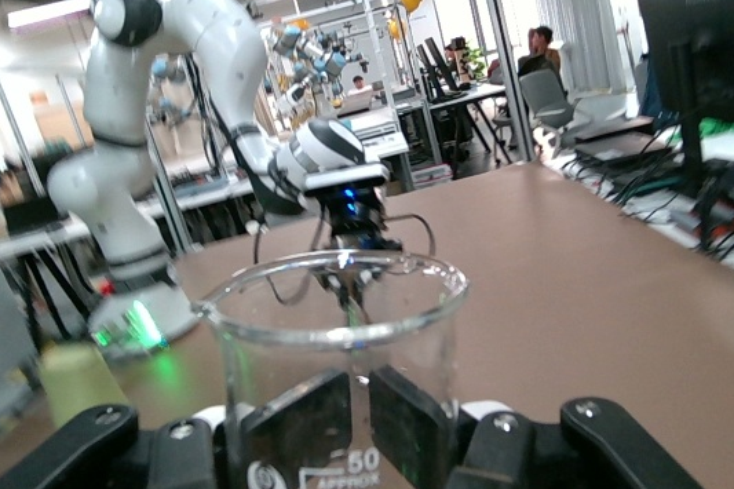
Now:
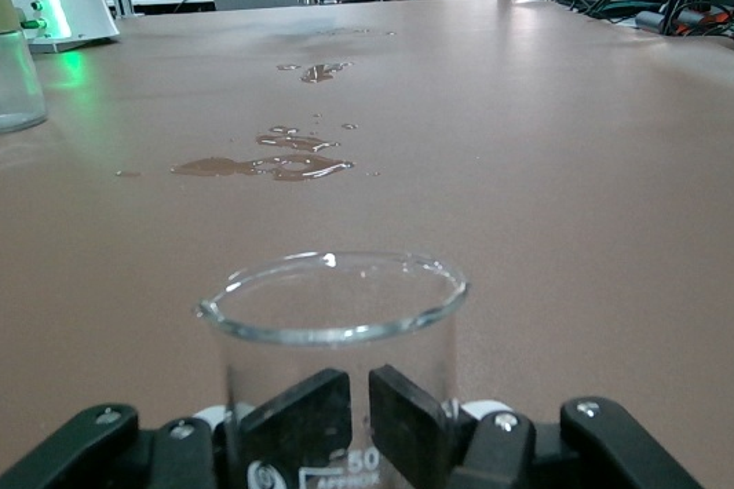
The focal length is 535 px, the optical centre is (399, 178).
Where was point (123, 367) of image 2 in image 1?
out of view
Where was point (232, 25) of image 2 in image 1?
hidden
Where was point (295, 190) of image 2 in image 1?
out of view
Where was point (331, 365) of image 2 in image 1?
moved
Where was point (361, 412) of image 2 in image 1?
moved
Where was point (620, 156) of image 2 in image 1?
out of view
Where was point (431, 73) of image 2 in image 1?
[506, 383]
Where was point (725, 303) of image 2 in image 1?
out of view
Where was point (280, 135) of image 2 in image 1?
out of view
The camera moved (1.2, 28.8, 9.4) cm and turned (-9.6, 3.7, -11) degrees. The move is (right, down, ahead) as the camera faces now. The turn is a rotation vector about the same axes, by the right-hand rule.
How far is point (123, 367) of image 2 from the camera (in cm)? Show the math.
In image 1: out of view, so can't triangulate
Depth by eye ≈ 19.3 cm
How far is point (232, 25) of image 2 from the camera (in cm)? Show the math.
In image 1: hidden, so can't triangulate
Depth by eye ≈ 122.1 cm
